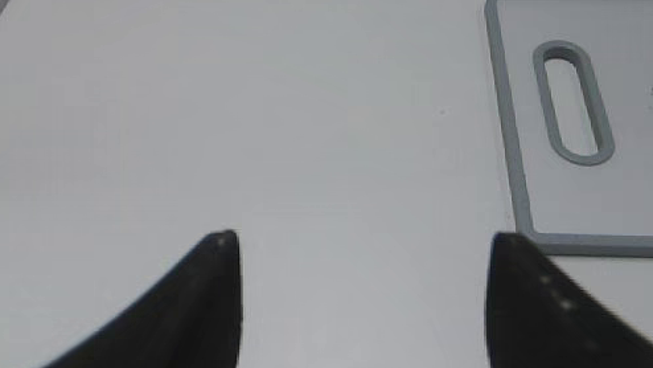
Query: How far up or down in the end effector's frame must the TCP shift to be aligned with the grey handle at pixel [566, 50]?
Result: Down by 2.2 in
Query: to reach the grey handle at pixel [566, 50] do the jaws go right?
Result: Yep
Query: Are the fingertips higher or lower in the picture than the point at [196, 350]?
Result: Higher
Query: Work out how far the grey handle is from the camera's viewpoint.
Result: 18.7 in
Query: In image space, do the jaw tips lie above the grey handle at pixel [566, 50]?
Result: Nope
